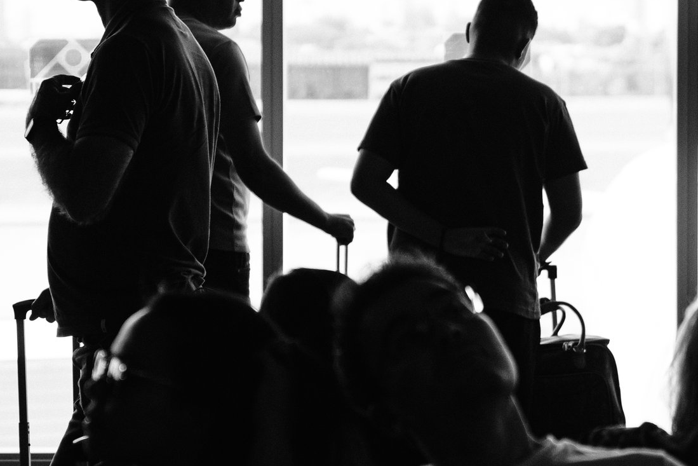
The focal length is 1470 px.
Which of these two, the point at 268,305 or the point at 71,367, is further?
the point at 71,367

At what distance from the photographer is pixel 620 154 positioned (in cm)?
476

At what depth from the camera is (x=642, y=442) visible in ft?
6.54

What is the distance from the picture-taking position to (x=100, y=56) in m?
2.58

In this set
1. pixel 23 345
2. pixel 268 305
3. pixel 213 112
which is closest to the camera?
pixel 268 305

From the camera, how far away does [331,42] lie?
4806 millimetres

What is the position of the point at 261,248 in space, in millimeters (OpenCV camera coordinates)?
(-288, 52, 4885)

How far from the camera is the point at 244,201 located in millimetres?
3730

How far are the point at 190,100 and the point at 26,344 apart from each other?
228 cm

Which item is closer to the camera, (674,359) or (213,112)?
(674,359)

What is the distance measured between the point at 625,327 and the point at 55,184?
2.73m

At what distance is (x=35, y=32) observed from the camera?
489 cm

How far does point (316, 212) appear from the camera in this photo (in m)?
3.56

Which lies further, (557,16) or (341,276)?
(557,16)

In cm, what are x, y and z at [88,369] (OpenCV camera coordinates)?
(-46, 24, 264)

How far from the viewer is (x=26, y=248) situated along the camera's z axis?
194 inches

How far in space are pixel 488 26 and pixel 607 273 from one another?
1337 mm

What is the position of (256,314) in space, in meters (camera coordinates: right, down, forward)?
(-0.10, 0.09, 1.61)

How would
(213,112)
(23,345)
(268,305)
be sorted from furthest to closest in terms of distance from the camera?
(23,345), (213,112), (268,305)

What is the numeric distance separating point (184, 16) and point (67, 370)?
148cm

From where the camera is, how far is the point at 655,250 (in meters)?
4.78

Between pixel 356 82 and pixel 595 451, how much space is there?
3.20 meters

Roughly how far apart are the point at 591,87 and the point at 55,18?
1.77 meters
